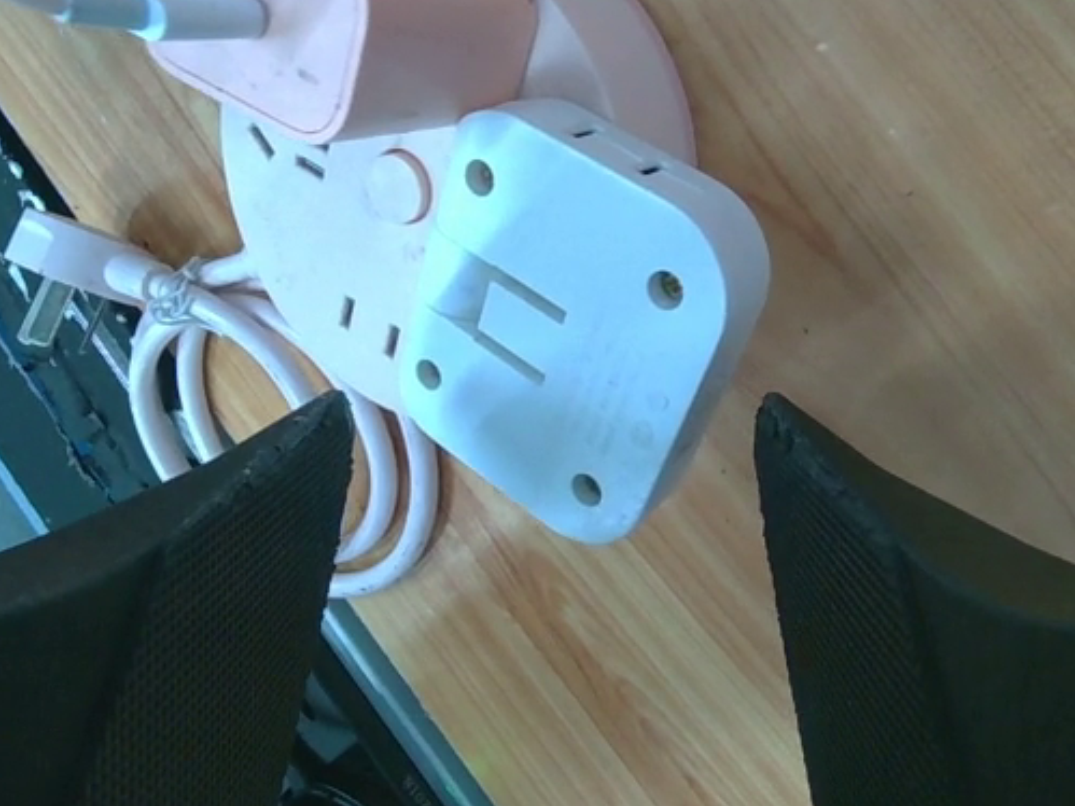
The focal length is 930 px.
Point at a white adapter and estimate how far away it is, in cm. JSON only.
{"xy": [593, 274], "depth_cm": 14.0}
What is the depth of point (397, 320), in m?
0.189
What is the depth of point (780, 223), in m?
0.173
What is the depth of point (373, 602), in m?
0.270
